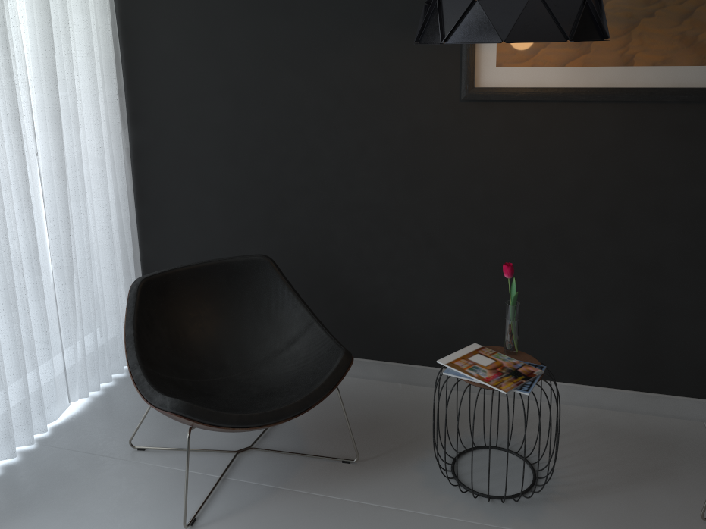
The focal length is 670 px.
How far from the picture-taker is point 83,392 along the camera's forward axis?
3.11 meters

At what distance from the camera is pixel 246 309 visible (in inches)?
113

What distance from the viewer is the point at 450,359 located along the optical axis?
247 centimetres

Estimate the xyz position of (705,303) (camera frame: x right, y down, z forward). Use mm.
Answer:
(1420, 155, 2733)

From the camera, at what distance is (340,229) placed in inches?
121

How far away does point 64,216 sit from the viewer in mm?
2803

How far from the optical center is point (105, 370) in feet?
10.6

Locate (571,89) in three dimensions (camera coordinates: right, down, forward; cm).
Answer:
(85, -68, 257)

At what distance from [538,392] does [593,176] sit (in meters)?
1.00

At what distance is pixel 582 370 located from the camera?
2969 millimetres

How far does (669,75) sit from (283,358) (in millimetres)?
1858

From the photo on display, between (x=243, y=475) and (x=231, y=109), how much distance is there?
5.15 feet

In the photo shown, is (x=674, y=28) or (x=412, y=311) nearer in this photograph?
(x=674, y=28)

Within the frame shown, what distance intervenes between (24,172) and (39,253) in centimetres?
36

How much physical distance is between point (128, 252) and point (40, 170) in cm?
71

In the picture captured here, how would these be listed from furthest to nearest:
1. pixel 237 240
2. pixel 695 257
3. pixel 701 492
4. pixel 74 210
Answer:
pixel 237 240
pixel 74 210
pixel 695 257
pixel 701 492

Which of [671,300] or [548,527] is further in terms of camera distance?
[671,300]

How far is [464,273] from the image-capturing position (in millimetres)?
2975

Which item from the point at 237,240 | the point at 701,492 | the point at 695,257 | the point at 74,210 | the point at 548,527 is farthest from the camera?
the point at 237,240

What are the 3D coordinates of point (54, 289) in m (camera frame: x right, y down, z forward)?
(-1.26, 0.11, 2.85)

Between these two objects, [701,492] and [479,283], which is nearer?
[701,492]

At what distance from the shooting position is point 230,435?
2.85 meters

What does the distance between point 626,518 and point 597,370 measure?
73cm
